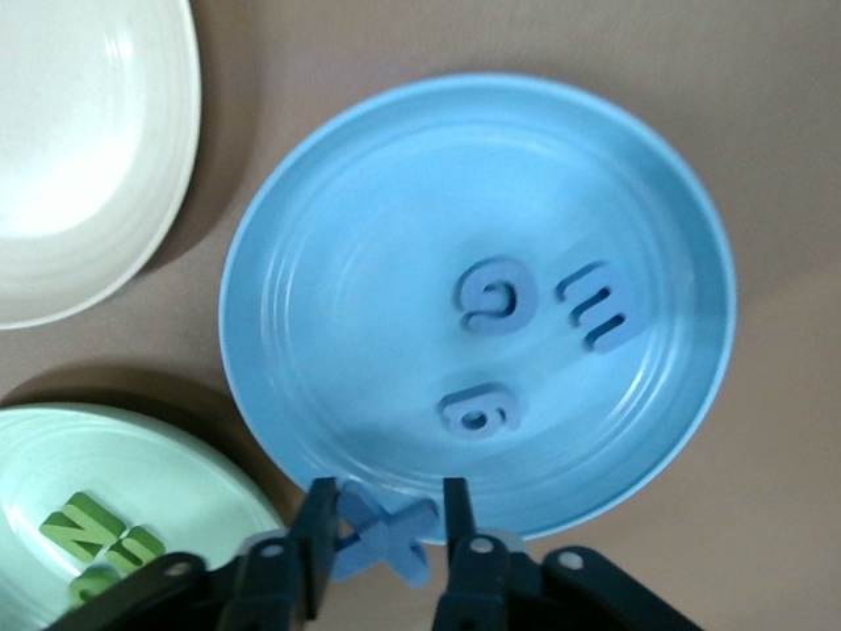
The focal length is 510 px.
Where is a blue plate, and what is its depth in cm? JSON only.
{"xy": [329, 263], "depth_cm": 20.2}
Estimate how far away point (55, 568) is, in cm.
26.7
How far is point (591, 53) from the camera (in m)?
0.180
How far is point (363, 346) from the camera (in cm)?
21.8
